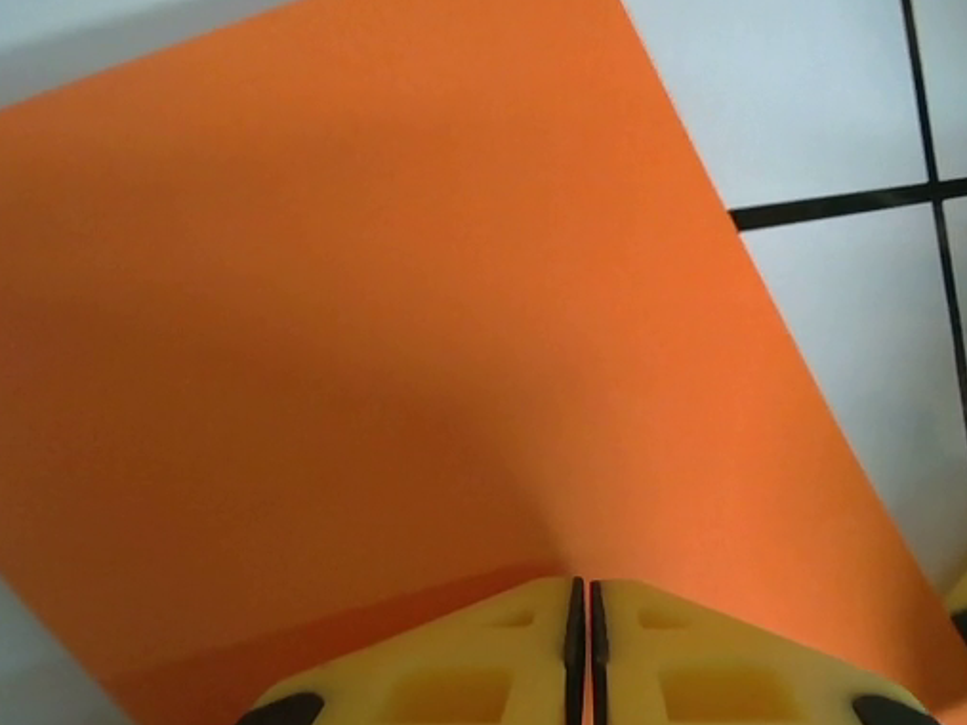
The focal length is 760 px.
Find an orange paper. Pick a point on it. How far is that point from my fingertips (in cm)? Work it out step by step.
Where the fingertips would meet: pixel (589, 613), depth ≈ 9.4 cm
Orange paper: pixel (376, 315), depth ≈ 8.5 cm
Forward = object depth - fingertip depth = 8.5 - 9.4 = -0.9 cm
Right of the fingertips ≈ -2.4 cm
Down from the fingertips ≈ -3.7 cm
Total distance = sqrt(forward^2 + right^2 + down^2) = sqrt((-0.9)^2 + (-2.4)^2 + (-3.7)^2) = 4.5 cm
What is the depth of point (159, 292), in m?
0.076
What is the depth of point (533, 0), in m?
0.099
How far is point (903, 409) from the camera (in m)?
0.144
